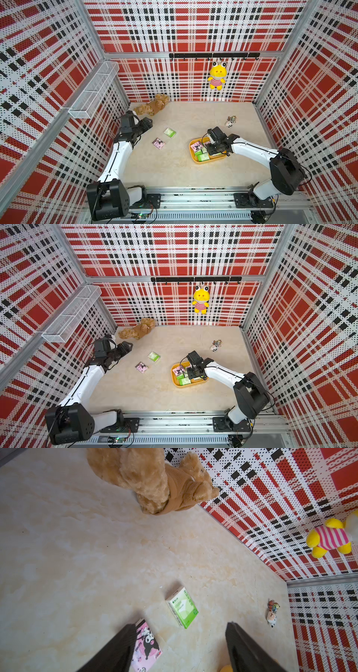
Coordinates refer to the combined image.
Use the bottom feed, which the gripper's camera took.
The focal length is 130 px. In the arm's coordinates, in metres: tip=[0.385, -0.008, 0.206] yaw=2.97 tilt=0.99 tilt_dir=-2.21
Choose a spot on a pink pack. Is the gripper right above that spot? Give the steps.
Pink pack: pixel (147, 644)
Where the gripper would land: (123, 618)
Error right in the picture ≈ 0.043 m
Error up in the picture ≈ -0.040 m
Picture right, in the arm's axes = (cos(yaw), sin(yaw)) = (cos(2.97), sin(2.97)) = (-0.985, 0.171)
Picture up, in the arm's axes = (-sin(yaw), cos(yaw)) = (-0.171, -0.985)
Move = error right × picture right + error up × picture up = 0.043 × (-0.985, 0.171) + (-0.040) × (-0.171, -0.985) = (-0.036, 0.047) m
Goal = tip + move = (0.385, -0.008) + (-0.036, 0.047) = (0.349, 0.039) m
Distance to move = √((-0.036)² + 0.047²) = 0.059 m
Lined up (within 0.02 m)? 0.059 ≥ 0.02, so no
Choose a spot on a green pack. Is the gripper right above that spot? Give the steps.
Green pack: pixel (182, 606)
Where the gripper would land: (123, 618)
Error right in the picture ≈ 0.118 m
Error up in the picture ≈ 0.023 m
Picture right, in the arm's axes = (cos(yaw), sin(yaw)) = (cos(2.97), sin(2.97)) = (-0.985, 0.171)
Picture up, in the arm's axes = (-sin(yaw), cos(yaw)) = (-0.171, -0.985)
Move = error right × picture right + error up × picture up = 0.118 × (-0.985, 0.171) + 0.023 × (-0.171, -0.985) = (-0.120, -0.002) m
Goal = tip + move = (0.385, -0.008) + (-0.120, -0.002) = (0.265, -0.010) m
Distance to move = √((-0.120)² + (-0.002)²) = 0.120 m
Lined up (within 0.02 m)? 0.120 ≥ 0.02, so no
